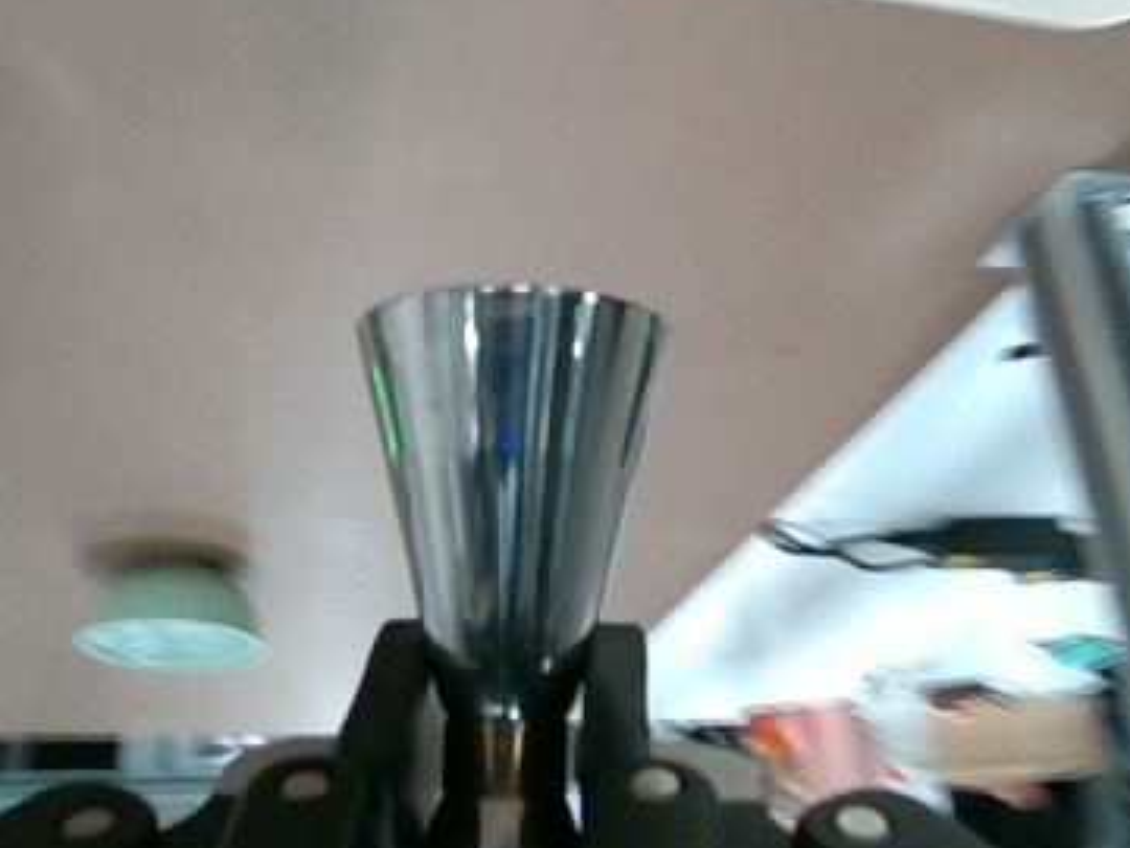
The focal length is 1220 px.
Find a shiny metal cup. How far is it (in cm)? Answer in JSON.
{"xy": [516, 391], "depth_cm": 14.2}
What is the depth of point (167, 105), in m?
0.469
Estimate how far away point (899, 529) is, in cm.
97.8
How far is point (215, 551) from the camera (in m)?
0.913
